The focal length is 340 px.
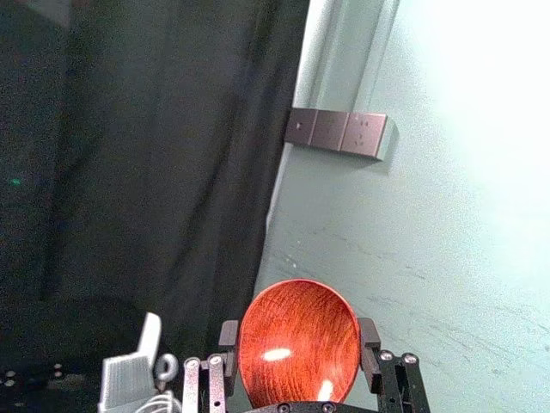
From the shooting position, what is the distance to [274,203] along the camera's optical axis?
0.906 metres

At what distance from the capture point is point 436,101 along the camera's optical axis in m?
0.641

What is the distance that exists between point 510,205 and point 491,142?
0.111 meters

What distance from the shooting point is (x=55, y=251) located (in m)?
0.697

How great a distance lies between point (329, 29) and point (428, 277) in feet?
2.031

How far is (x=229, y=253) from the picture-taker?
885 mm

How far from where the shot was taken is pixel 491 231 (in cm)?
56.7

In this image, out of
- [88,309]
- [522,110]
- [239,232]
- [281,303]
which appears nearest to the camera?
[281,303]

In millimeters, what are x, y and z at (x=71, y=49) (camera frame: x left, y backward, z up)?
(369, -610, 287)

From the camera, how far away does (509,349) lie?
538 millimetres

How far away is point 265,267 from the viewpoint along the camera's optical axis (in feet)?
2.994

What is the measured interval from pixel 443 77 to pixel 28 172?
2.608 ft

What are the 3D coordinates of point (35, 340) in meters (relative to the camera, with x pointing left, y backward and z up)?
(0.432, -0.606, -0.241)

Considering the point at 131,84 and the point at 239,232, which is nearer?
the point at 131,84

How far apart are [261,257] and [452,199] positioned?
1.632 ft

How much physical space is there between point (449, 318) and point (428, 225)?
0.557 feet

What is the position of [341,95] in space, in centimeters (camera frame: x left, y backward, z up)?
(-15.7, -79.0, 26.2)

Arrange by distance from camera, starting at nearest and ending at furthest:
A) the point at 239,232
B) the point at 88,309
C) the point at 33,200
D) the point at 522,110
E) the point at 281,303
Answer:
the point at 281,303 < the point at 522,110 < the point at 33,200 < the point at 88,309 < the point at 239,232

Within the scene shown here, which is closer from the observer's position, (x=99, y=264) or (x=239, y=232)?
(x=99, y=264)

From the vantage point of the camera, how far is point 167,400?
226 mm

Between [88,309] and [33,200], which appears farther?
[88,309]

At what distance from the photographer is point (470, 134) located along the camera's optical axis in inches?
23.53

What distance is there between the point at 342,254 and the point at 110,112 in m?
0.572
